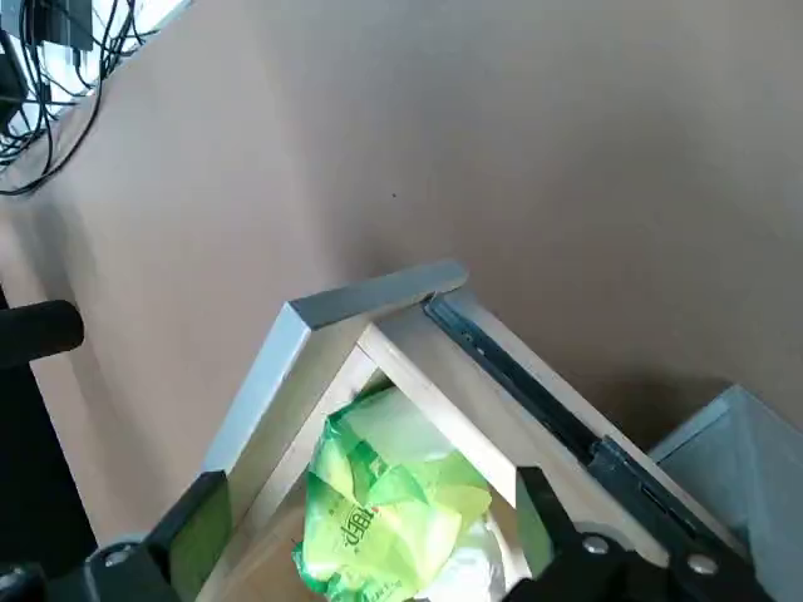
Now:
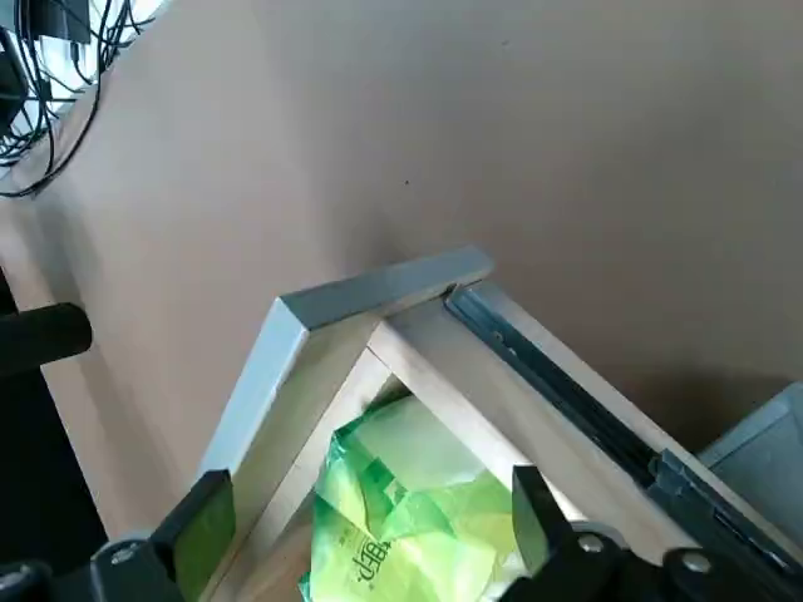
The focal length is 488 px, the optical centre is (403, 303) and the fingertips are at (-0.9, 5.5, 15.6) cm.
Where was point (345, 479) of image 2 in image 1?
[336, 456]
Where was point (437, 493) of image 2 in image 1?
[413, 467]
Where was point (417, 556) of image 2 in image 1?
[396, 523]
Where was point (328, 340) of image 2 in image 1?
[326, 338]
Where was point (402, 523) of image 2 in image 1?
[384, 492]
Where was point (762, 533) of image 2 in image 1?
[680, 504]
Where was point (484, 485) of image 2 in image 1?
[453, 461]
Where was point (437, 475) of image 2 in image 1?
[414, 453]
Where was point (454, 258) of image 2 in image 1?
[433, 270]
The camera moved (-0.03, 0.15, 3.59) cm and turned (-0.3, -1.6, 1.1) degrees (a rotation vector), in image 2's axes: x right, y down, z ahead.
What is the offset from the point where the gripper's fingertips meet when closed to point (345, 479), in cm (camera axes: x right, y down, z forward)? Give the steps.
Match in image 1: (336, 456)
Lens distortion: small
With the camera's turn undone = (336, 456) rotated by (0.3, 1.6, -1.1) degrees = (353, 454)
Shift in y = 454 − 479 = -25 px
Pixels from centre = 454 − 303 = 151 px
Depth = (focal length × move down − pixels from centre × move ahead) / shift = (488 × 0.15 − 151 × 3.59) / (-25) = (73.2 − 542.09) / (-25) = -468.89 / (-25) = 18.8 cm
Right of the camera = (x − centre x) × depth / focal length = (345 − 403) × 18.8 / 488 = -2.2 cm
Down from the camera = (y − centre y) × depth / focal length = (479 − 303) × 18.8 / 488 = 6.8 cm
From the fingertips = (right, down, depth) − fingertips = (-2.2, 6.8, 18.8) − (-0.9, 5.5, 15.6) = (-1.3, 1.3, 3.2) cm
Between the fingers? no
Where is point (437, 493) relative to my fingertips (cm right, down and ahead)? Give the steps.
Match in image 1: (413, 467)
Lens distortion: small
With the camera's turn undone = (413, 467) rotated by (0.3, 1.6, -1.1) degrees = (430, 464)
Shift in y = 464 − 493 = -29 px
Pixels from centre = 464 − 303 = 161 px
Depth = (focal length × move down − pixels from centre × move ahead) / shift = (488 × 0.15 − 161 × 3.59) / (-29) = (73.2 − 577.99) / (-29) = -504.79 / (-29) = 17.4 cm
Right of the camera = (x − centre x) × depth / focal length = (437 − 403) × 17.4 / 488 = 1.2 cm
Down from the camera = (y − centre y) × depth / focal length = (493 − 303) × 17.4 / 488 = 6.8 cm
From the fingertips = (right, down, depth) − fingertips = (1.2, 6.8, 17.4) − (-0.9, 5.5, 15.6) = (2.1, 1.3, 1.8) cm
Between the fingers? no
